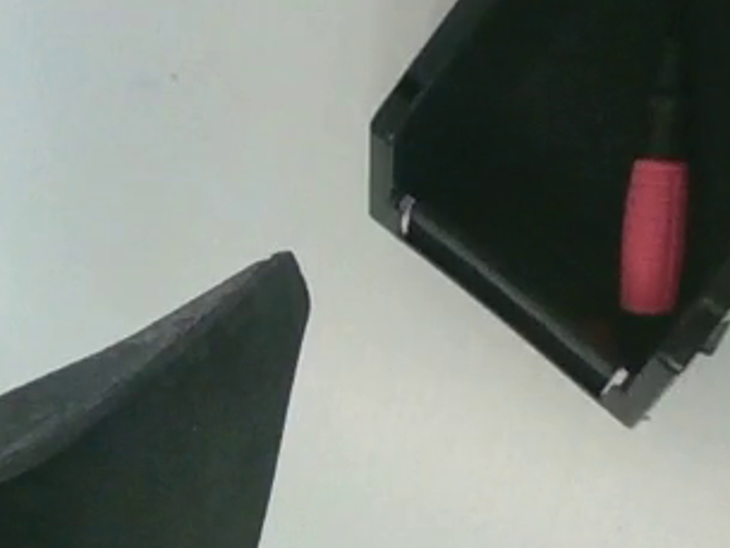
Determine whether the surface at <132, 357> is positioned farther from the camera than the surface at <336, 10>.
No.
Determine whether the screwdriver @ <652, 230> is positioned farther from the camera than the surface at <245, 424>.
Yes.
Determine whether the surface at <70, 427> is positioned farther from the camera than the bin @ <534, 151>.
No.
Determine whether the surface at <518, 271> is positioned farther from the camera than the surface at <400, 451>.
No.
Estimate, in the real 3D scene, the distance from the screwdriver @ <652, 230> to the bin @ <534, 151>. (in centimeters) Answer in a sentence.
From the screwdriver @ <652, 230> to the bin @ <534, 151> it is 5.4 centimeters.
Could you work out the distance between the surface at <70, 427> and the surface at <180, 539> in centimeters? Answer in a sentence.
The surface at <180, 539> lies at a distance from the surface at <70, 427> of about 2.5 centimeters.
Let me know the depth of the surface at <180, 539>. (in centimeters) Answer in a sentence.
The z-distance from the camera to the surface at <180, 539> is 11.6 centimeters.
